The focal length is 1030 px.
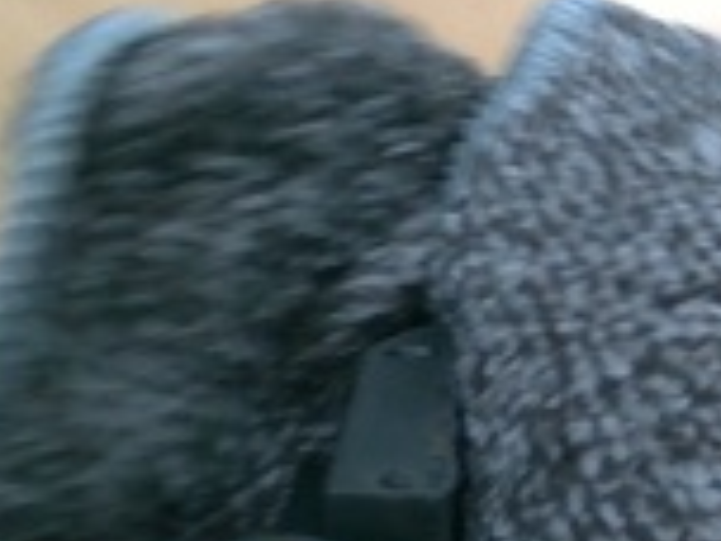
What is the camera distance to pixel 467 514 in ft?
0.255

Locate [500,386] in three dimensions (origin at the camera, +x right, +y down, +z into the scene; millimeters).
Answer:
(11, 9, 80)

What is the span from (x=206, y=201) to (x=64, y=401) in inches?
0.92

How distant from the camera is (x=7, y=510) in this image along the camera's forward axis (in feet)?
0.317

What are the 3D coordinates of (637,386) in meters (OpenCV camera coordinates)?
(0.021, 0.009, 0.075)

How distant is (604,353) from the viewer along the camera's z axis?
77mm

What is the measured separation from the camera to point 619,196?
0.086 metres

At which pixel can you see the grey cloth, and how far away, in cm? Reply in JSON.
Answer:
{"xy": [619, 367], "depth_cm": 7.6}

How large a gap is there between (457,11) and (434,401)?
0.258 meters

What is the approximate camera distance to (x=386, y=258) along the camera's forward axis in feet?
0.327

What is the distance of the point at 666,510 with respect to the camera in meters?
0.069

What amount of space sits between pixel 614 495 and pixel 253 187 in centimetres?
5.1

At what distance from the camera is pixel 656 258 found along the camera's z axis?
0.082 meters

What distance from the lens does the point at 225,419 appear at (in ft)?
0.329
